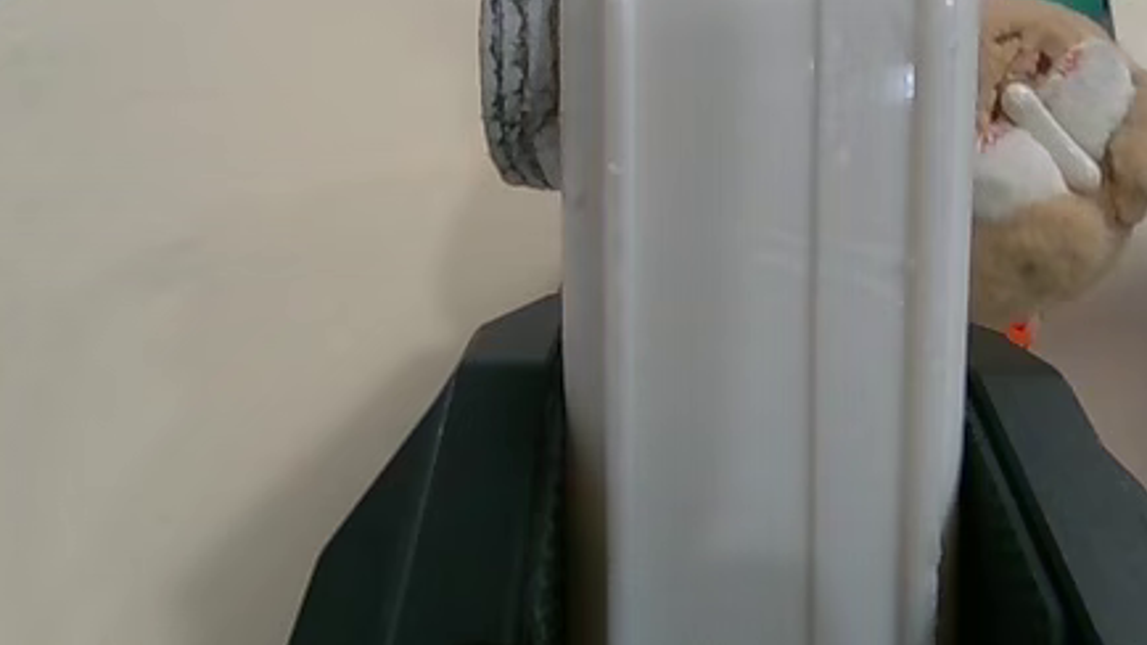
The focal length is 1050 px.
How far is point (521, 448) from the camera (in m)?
0.07
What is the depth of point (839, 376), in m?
0.07
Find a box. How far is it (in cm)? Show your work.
Pixel: (773, 289)
Opposite edges: (564, 362), (965, 362)
Size in the image = 965 - 564 = 401 px
Physical size ≈ 2.6 cm
Distance = focal length * physical size / size in the image = 1050 * 2.6 / 401 = 6.8 cm
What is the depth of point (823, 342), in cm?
6.6
